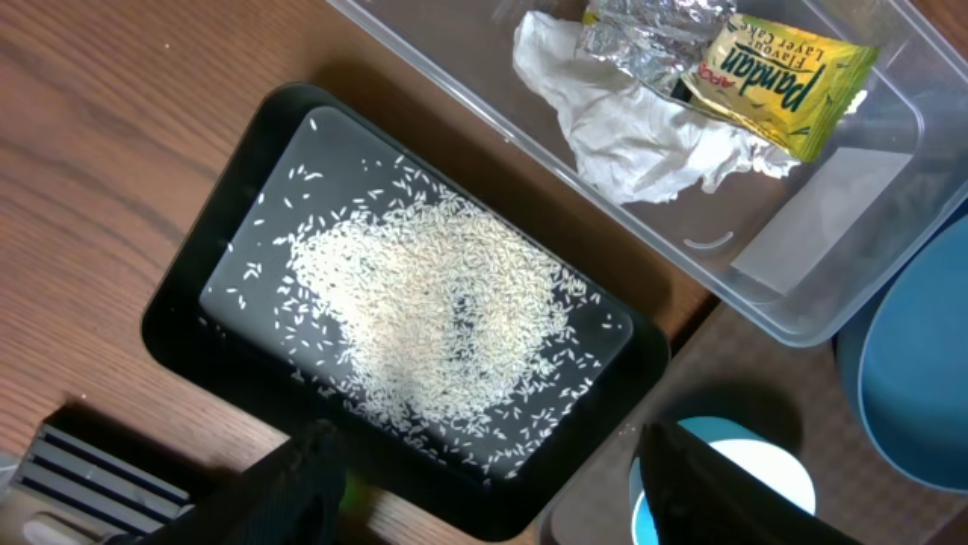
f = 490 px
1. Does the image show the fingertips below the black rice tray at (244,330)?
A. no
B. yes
B
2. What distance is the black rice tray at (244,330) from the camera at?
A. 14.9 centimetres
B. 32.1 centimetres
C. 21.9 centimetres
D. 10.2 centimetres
B
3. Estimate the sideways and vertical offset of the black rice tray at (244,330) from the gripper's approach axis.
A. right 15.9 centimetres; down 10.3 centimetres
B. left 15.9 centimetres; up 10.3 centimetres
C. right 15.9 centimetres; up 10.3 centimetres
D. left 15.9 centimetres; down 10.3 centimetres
D
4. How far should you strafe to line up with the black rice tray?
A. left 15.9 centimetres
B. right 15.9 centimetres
A
